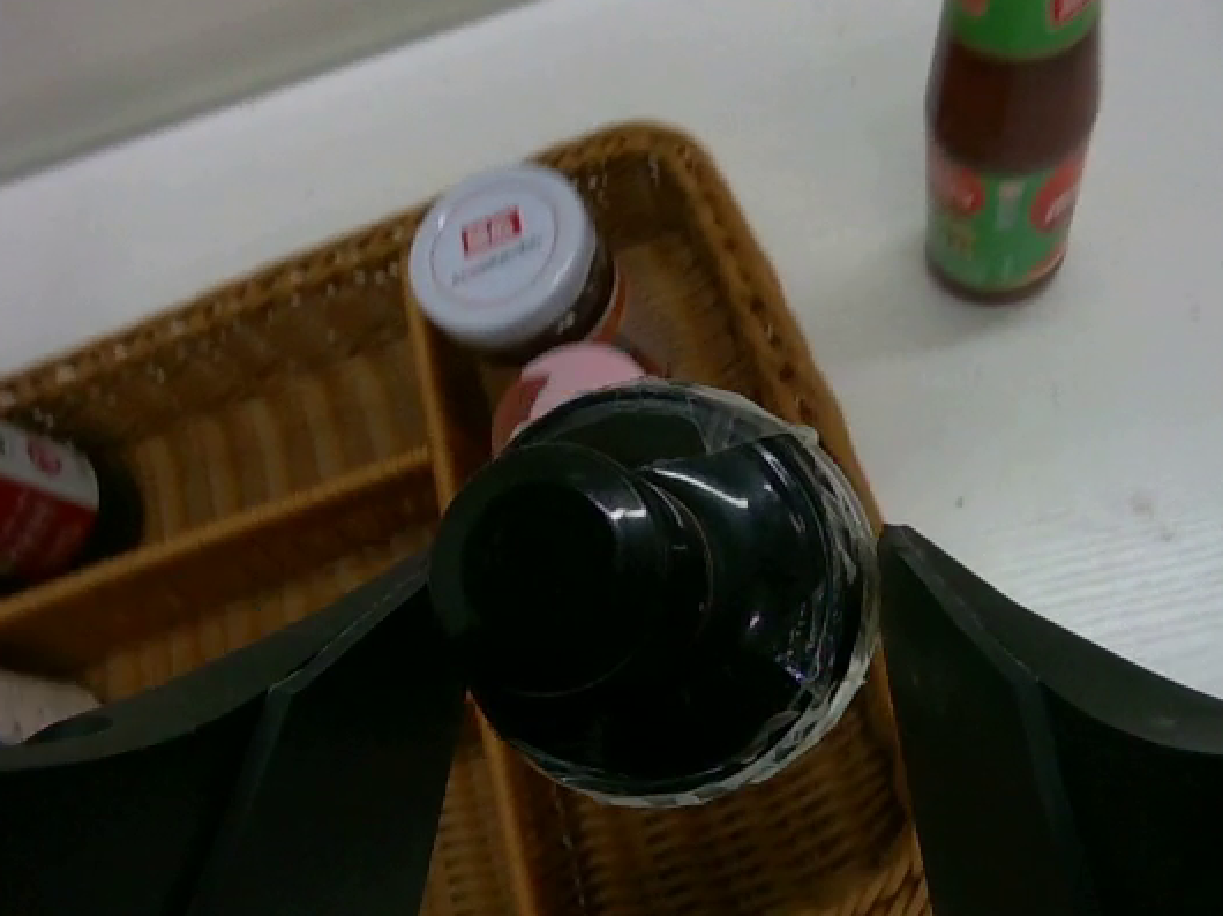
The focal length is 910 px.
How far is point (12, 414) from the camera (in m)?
0.369
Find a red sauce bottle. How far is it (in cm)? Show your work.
Pixel: (1014, 79)
Edge pixels: (928, 87), (1099, 87)
Size in pixels = 1099 − 928 = 171 px
Real size ≈ 4.8 cm
Distance = focal length × real size / size in pixels = 910 × 4.8 / 171 = 25.5 cm
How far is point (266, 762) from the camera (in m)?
0.076
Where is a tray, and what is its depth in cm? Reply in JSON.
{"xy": [296, 425], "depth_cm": 39.4}
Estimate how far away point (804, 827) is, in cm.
28.8
